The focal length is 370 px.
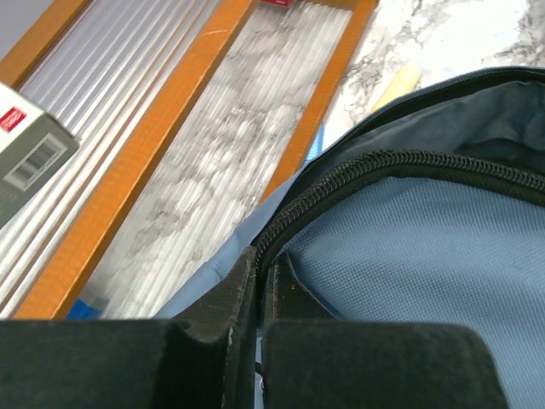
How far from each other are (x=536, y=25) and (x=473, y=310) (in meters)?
0.427

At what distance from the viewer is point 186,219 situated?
1.204 feet

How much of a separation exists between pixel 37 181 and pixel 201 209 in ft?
0.568

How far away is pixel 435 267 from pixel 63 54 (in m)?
0.275

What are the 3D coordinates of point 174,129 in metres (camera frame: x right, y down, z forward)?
(-0.058, -0.044, 0.219)

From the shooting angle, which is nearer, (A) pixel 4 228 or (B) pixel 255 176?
(A) pixel 4 228

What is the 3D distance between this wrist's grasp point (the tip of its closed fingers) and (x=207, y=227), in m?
0.220

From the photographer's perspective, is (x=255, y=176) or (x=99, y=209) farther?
(x=255, y=176)

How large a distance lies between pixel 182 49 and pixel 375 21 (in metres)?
0.292

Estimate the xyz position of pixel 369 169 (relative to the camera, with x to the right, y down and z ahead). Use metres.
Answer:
(0.034, -0.013, 0.130)

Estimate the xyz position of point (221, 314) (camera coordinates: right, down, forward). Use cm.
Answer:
(-1.1, 2.4, 8.1)

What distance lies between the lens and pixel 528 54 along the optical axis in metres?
0.392

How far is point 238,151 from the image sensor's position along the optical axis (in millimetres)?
391

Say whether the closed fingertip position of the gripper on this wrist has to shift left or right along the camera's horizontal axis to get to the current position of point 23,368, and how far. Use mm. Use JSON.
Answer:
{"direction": "left", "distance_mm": 18}

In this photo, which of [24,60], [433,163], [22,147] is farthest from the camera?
[24,60]

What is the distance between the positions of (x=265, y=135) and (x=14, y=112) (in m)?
0.238

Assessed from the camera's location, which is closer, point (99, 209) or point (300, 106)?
point (99, 209)

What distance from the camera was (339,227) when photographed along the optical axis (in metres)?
0.142

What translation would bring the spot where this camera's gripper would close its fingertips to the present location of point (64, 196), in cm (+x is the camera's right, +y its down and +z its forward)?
(-11.4, -2.5, 5.9)

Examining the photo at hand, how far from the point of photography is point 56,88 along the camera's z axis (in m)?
0.249

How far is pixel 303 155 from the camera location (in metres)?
0.354

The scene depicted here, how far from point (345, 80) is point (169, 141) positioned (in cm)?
26.0

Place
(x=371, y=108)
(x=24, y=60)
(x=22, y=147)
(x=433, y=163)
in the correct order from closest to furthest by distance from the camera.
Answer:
(x=433, y=163), (x=22, y=147), (x=24, y=60), (x=371, y=108)

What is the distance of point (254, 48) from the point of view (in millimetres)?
446

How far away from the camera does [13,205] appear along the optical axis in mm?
203

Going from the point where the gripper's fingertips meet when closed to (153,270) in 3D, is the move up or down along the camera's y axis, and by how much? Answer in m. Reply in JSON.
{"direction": "down", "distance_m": 0.042}

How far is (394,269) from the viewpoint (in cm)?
13.8
